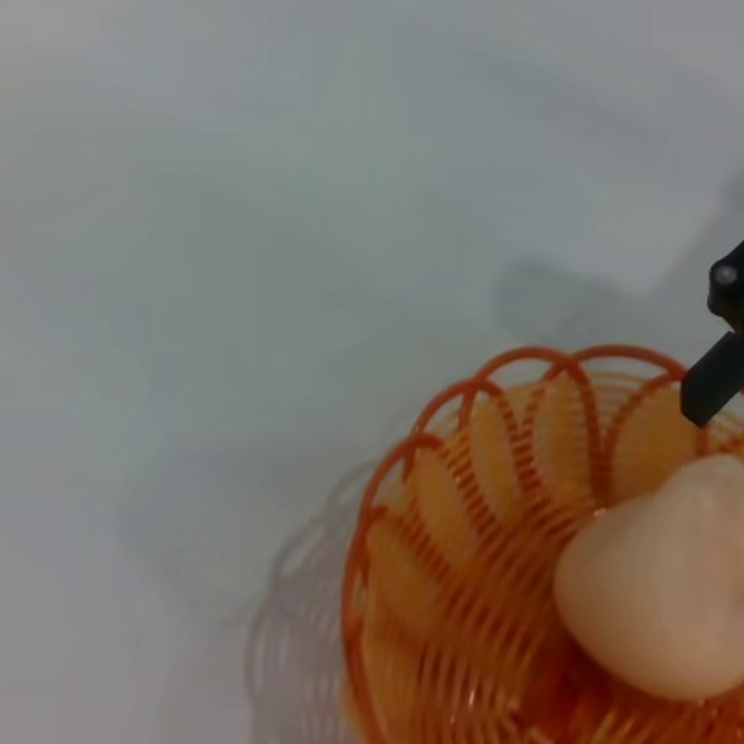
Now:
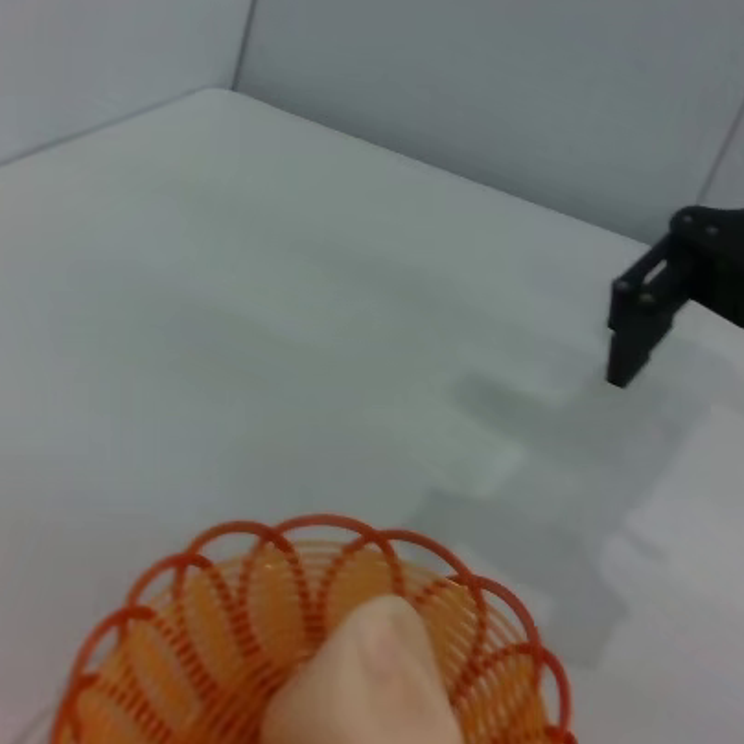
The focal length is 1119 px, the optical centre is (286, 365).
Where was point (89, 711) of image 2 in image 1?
[377, 546]
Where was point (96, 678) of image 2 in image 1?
[384, 511]
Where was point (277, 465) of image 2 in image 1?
[548, 267]
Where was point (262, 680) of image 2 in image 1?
[542, 518]
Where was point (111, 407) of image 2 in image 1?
[371, 187]
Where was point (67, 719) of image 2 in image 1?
[357, 556]
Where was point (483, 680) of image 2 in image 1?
out of view
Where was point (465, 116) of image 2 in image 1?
out of view
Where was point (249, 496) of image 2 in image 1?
[518, 301]
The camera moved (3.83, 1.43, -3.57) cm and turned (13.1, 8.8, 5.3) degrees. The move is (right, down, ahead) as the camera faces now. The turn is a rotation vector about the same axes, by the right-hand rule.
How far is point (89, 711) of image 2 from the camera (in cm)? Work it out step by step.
In image 1: (377, 546)
Lens distortion: small
Without the rotation = (377, 546) rotated by (-13.1, -8.8, -5.3) degrees = (234, 821)
Disparity in x = 234 - 89 = 145 px
Pixels from centre = 234 - 286 = -52 px
Depth = (focal length * move right - pixels from centre * move ahead) / disparity = (1119 * 3.83 - (-52) * (-3.57)) / 145 = (4285.77 - 185.64) / 145 = 4100.13 / 145 = 28.3 cm
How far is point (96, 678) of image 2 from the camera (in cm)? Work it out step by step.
In image 1: (384, 511)
Lens distortion: small
Without the rotation = (384, 511) rotated by (-13.1, -8.8, -5.3) degrees = (238, 781)
Disparity in x = 238 - 96 = 142 px
Pixels from centre = 238 - 286 = -48 px
Depth = (focal length * move right - pixels from centre * move ahead) / disparity = (1119 * 3.83 - (-48) * (-3.57)) / 142 = (4285.77 - 171.36) / 142 = 4114.41 / 142 = 29.0 cm
